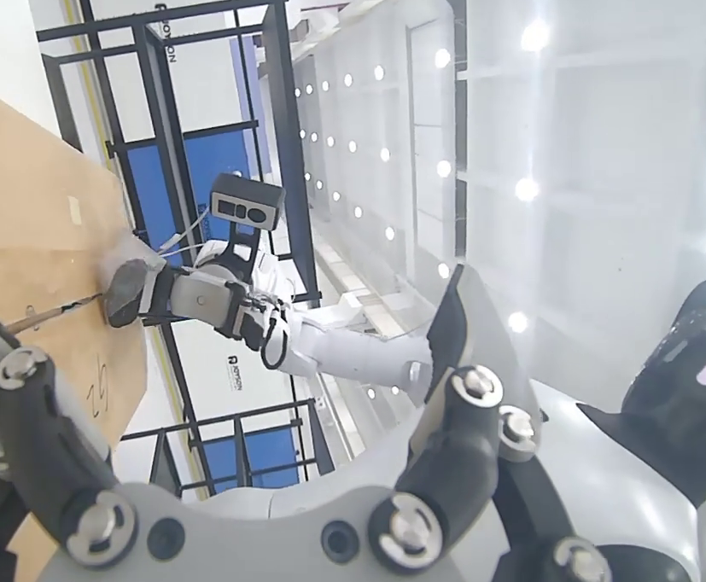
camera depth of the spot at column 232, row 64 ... 2.71 metres
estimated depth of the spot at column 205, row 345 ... 3.57 metres
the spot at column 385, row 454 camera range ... 0.58 metres
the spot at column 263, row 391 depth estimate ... 3.91 metres
